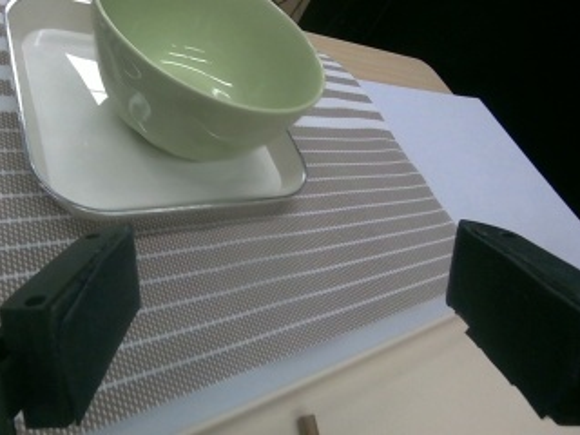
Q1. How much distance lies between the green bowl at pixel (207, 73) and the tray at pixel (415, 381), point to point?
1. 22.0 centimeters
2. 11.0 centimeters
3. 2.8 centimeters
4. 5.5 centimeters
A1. 1. 22.0 centimeters

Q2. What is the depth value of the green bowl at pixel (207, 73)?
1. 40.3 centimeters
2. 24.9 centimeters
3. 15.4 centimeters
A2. 2. 24.9 centimeters

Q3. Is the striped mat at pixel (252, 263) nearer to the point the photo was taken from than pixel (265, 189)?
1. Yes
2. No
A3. 1. Yes

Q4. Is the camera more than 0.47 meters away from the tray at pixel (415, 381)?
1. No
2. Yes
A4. 1. No

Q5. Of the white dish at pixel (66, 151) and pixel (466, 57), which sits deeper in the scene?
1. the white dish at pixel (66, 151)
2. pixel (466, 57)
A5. 2. pixel (466, 57)

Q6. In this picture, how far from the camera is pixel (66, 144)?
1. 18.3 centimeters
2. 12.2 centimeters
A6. 1. 18.3 centimeters

